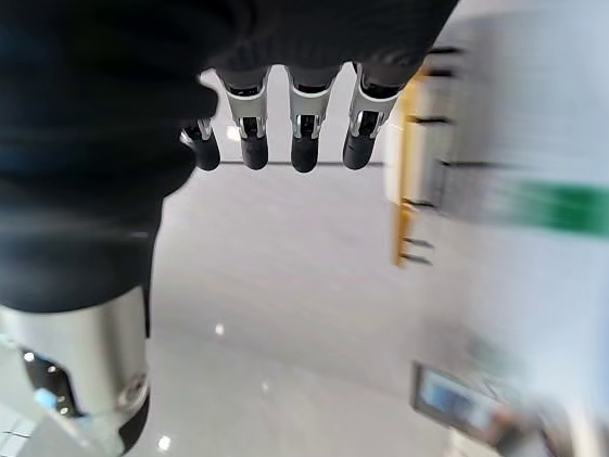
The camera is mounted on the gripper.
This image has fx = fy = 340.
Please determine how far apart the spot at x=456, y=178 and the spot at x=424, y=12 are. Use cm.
52.7 centimeters

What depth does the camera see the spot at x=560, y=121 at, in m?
0.442 meters

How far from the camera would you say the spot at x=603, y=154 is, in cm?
45.0 centimeters

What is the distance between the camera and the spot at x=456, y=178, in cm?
55.0 centimeters

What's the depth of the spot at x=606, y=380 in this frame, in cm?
74.6 centimeters

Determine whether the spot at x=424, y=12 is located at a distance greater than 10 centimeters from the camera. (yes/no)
no

